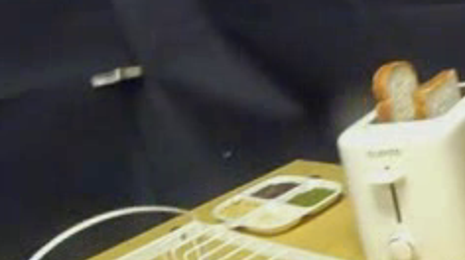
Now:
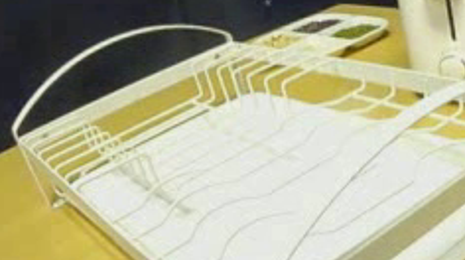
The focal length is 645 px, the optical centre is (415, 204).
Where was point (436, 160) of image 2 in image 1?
out of view
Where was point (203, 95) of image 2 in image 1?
out of view
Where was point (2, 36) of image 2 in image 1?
out of view
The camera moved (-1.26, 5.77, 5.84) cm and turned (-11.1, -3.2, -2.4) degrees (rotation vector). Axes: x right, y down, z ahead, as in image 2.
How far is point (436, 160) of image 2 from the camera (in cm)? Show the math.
Match in image 1: out of view, so can't triangulate
Estimated depth ~ 46.2 cm
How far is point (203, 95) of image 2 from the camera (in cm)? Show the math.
Match in image 1: out of view, so can't triangulate
Estimated depth ~ 65.1 cm
